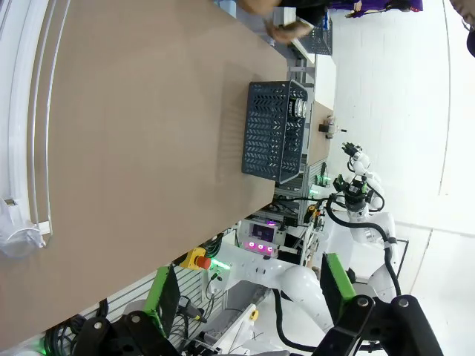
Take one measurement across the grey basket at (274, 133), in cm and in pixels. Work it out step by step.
Physical size ≈ 27.7 cm
Edge pixels: (270, 179), (279, 82)
Apparent size = √((279 - 270)² + (179 - 82)²) = 97 px
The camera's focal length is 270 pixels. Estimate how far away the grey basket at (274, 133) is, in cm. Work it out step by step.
Distance = focal length · physical size / apparent size = 270 · 27.7 / 97 = 77.1 cm
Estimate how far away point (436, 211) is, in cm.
356.4
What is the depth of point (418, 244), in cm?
374.2
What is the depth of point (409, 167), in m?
3.738
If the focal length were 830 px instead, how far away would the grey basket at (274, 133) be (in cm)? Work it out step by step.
Distance = focal length · physical size / apparent size = 830 · 27.7 / 97 = 237.0 cm
